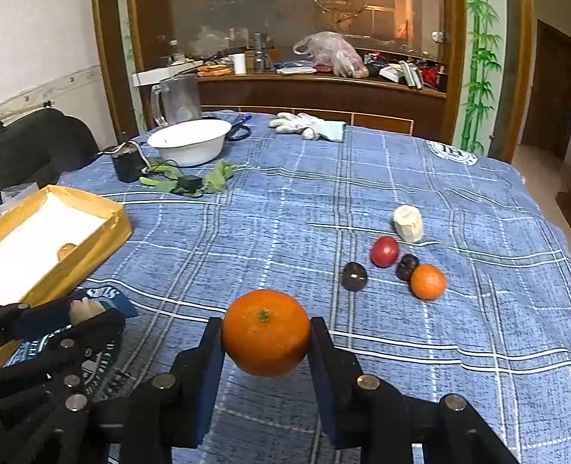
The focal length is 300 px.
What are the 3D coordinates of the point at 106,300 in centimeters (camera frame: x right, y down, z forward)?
(-17.0, 6.4, 24.1)

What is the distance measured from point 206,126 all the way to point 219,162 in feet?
0.41

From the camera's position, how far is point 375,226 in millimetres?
341

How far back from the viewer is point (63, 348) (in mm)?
97

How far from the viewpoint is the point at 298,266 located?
0.29 m

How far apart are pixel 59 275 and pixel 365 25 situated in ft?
3.62

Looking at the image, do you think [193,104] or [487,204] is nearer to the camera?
[487,204]

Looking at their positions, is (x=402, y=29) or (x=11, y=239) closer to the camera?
(x=11, y=239)

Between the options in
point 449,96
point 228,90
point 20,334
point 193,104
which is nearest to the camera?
point 20,334

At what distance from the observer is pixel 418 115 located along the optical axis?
834 mm

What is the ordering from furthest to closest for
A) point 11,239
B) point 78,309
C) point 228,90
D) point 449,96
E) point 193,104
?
point 228,90 > point 449,96 > point 193,104 > point 11,239 > point 78,309

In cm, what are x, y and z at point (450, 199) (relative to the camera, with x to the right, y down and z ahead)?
(24.4, -5.1, 38.8)

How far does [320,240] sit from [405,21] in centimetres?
96.6

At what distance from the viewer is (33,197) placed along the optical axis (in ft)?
1.15

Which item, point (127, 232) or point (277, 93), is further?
point (277, 93)

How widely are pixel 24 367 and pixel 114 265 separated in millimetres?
226

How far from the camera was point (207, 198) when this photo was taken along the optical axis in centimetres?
39.4

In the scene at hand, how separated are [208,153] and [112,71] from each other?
1.15m

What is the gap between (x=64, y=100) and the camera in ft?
3.57

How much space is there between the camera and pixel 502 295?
0.23 meters

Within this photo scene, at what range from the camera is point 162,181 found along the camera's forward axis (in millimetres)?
426

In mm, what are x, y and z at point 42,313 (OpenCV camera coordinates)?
(-134, 43, 118)

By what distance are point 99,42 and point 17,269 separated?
4.269ft
